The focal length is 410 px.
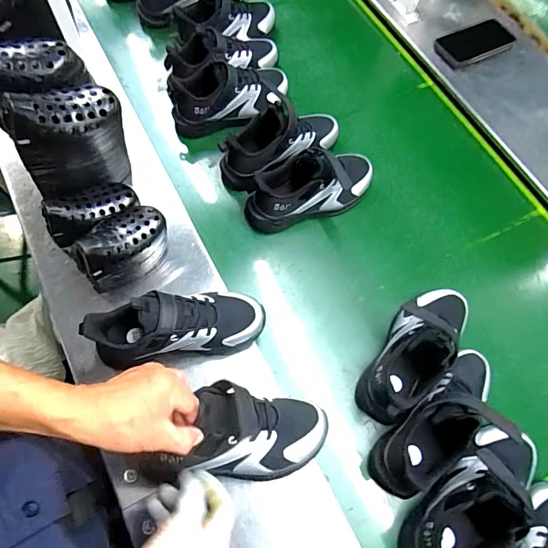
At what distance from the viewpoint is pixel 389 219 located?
0.696m

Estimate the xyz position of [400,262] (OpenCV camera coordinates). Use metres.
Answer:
(0.205, -0.019, 0.665)

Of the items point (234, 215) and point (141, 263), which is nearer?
point (141, 263)

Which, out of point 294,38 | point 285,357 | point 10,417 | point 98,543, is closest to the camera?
point 10,417

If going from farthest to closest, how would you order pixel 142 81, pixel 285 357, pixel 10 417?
pixel 142 81
pixel 285 357
pixel 10 417

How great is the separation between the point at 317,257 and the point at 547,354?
0.376 metres

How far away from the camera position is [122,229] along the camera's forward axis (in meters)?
0.532

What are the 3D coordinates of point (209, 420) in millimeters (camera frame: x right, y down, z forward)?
(-69, 156, 433)

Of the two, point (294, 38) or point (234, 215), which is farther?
point (294, 38)

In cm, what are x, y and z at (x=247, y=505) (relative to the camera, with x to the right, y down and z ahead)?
(-3.3, 28.5, 50.1)

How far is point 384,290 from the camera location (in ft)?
2.118

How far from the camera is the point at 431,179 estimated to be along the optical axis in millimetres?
741

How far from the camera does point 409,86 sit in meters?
0.822

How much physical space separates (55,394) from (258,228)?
41.0 cm

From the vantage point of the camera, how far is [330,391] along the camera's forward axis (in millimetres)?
591

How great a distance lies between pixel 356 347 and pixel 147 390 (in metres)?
0.336

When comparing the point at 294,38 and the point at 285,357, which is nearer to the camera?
the point at 285,357

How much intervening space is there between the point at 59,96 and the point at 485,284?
67.0cm

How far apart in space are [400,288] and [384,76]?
0.464 m

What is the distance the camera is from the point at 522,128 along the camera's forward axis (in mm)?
789

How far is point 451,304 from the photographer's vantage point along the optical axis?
1.960 feet

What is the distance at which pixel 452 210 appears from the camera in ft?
2.341

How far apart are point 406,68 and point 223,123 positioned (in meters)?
0.401
